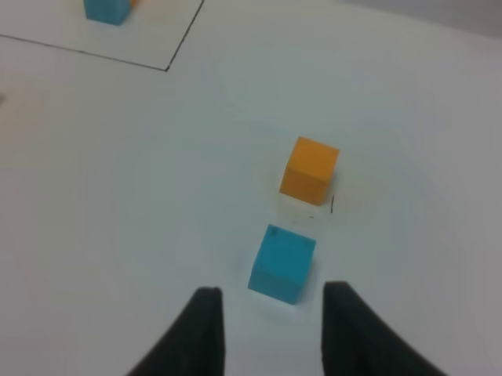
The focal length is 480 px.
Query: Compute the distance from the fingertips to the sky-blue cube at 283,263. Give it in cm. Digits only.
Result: 24.3
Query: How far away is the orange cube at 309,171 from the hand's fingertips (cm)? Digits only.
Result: 30.5
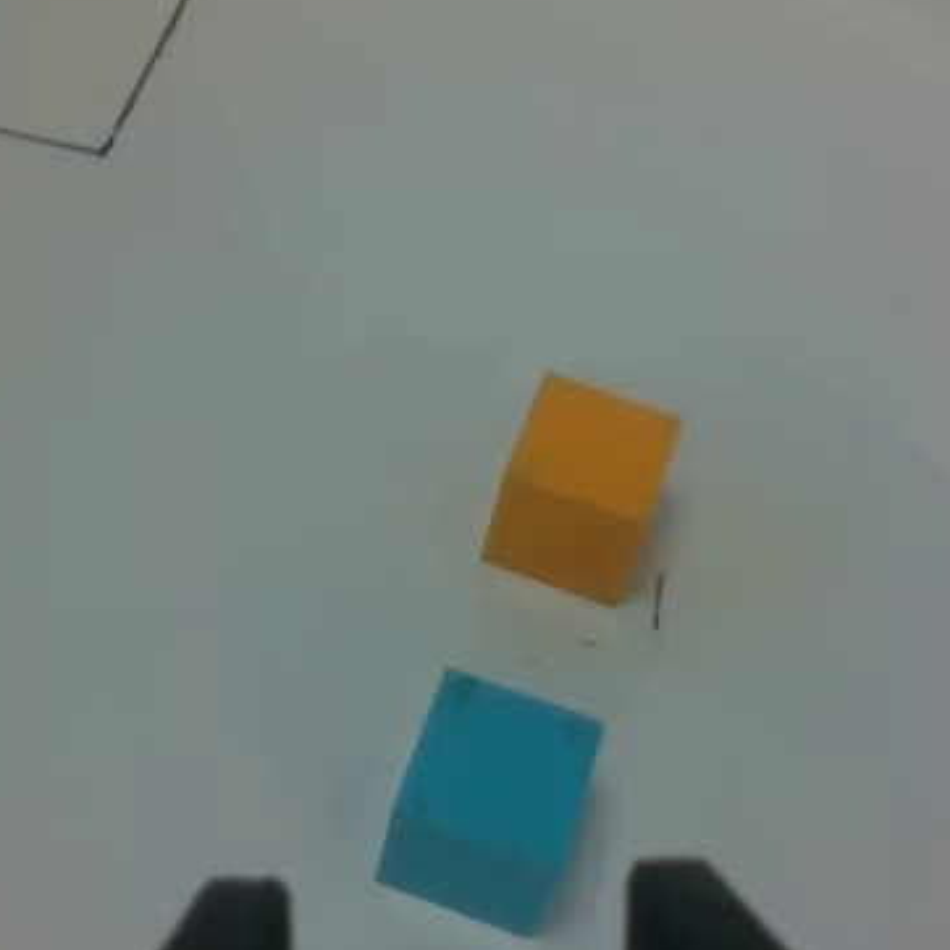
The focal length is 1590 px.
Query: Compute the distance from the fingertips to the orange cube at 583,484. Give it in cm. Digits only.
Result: 30.6
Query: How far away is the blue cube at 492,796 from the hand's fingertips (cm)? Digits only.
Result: 24.3
